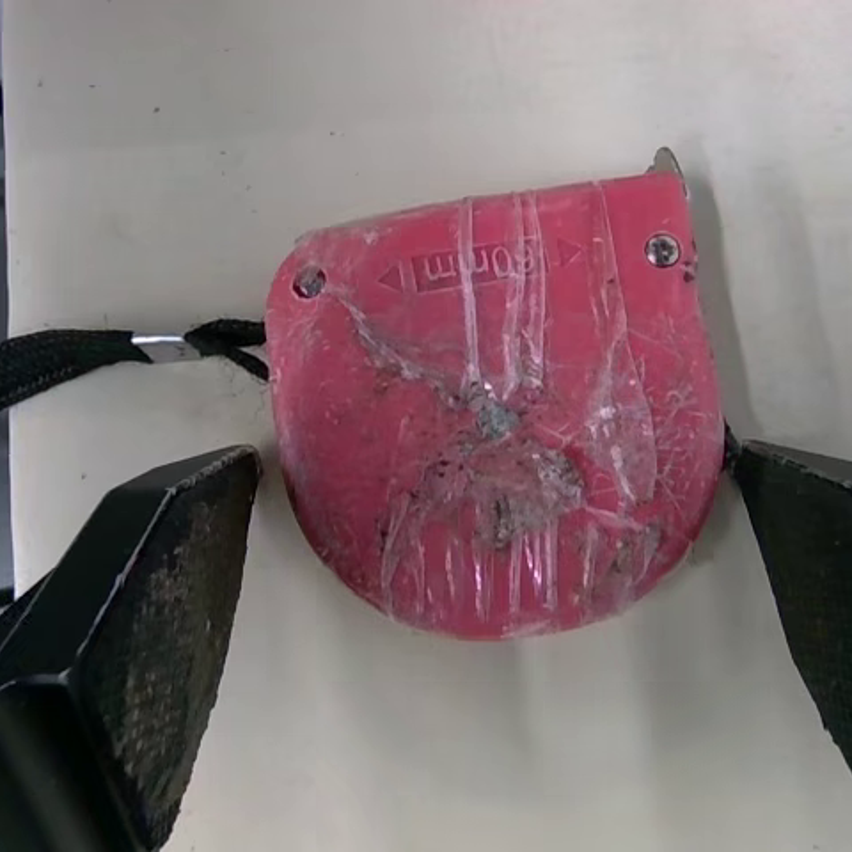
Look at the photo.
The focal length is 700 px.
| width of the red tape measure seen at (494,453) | 5.7 centimetres. |
